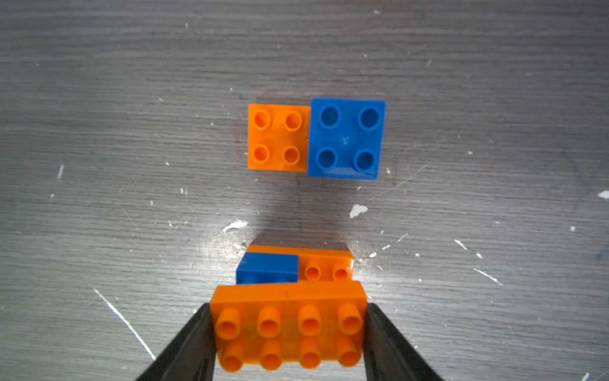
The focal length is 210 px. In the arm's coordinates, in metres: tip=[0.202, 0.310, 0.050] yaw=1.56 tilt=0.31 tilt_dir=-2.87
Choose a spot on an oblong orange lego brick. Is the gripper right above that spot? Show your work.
Oblong orange lego brick: pixel (287, 324)
Going straight down, the gripper lands at: (296, 313)
Gap right in the picture ≈ -0.003 m
Gap up in the picture ≈ 0.004 m
Picture right, in the arm's axes = (cos(yaw), sin(yaw)) = (cos(1.56), sin(1.56)) = (0.011, 1.000)
Picture up, in the arm's axes = (-sin(yaw), cos(yaw)) = (-1.000, 0.011)
Move = gap right * picture right + gap up * picture up = -0.003 * (0.011, 1.000) + 0.004 * (-1.000, 0.011) = (-0.004, -0.003) m
New position = tip + move = (0.202, 0.310) + (-0.004, -0.003) = (0.198, 0.307) m
Distance to move = sqrt((-0.004)^2 + (-0.003)^2) = 0.005 m
Lined up (within 0.02 m)? 0.005 < 0.02, so yes
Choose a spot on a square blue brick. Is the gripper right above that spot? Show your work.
Square blue brick: pixel (346, 138)
Going straight down, the gripper lands at: (296, 313)
Gap right in the picture ≈ 0.019 m
Gap up in the picture ≈ 0.071 m
Picture right, in the arm's axes = (cos(yaw), sin(yaw)) = (cos(1.56), sin(1.56)) = (0.011, 1.000)
Picture up, in the arm's axes = (-sin(yaw), cos(yaw)) = (-1.000, 0.011)
Move = gap right * picture right + gap up * picture up = 0.019 * (0.011, 1.000) + 0.071 * (-1.000, 0.011) = (-0.071, 0.020) m
New position = tip + move = (0.202, 0.310) + (-0.071, 0.020) = (0.131, 0.330) m
Distance to move = sqrt((-0.071)^2 + 0.020^2) = 0.074 m
Lined up (within 0.02 m)? 0.074 >= 0.02, so no
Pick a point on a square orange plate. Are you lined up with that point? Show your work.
Square orange plate: pixel (278, 137)
Going straight down, the gripper lands at: (296, 313)
Gap right in the picture ≈ -0.013 m
Gap up in the picture ≈ 0.073 m
Picture right, in the arm's axes = (cos(yaw), sin(yaw)) = (cos(1.56), sin(1.56)) = (0.011, 1.000)
Picture up, in the arm's axes = (-sin(yaw), cos(yaw)) = (-1.000, 0.011)
Move = gap right * picture right + gap up * picture up = -0.013 * (0.011, 1.000) + 0.073 * (-1.000, 0.011) = (-0.073, -0.012) m
New position = tip + move = (0.202, 0.310) + (-0.073, -0.012) = (0.129, 0.298) m
Distance to move = sqrt((-0.073)^2 + (-0.012)^2) = 0.074 m
Lined up (within 0.02 m)? 0.074 >= 0.02, so no
